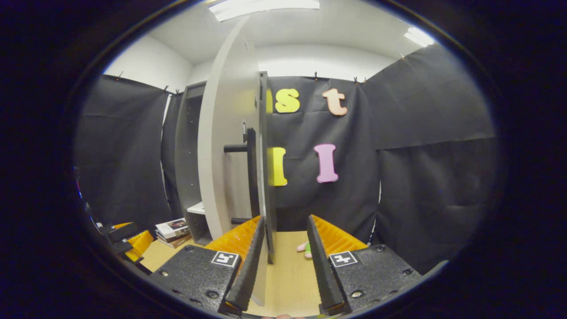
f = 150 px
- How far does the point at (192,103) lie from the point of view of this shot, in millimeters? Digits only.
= 503
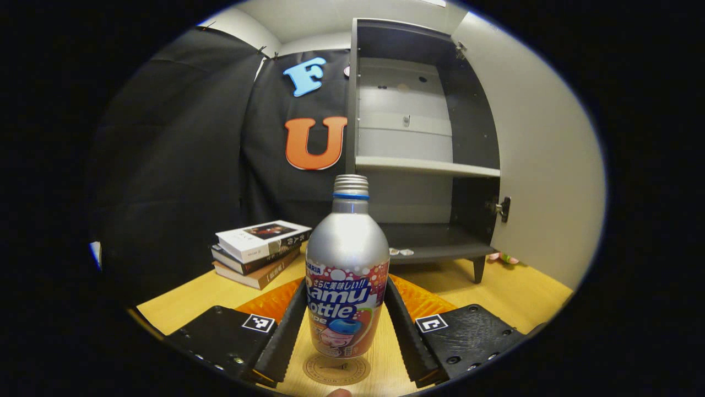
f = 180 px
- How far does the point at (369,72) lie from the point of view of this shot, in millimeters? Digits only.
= 514
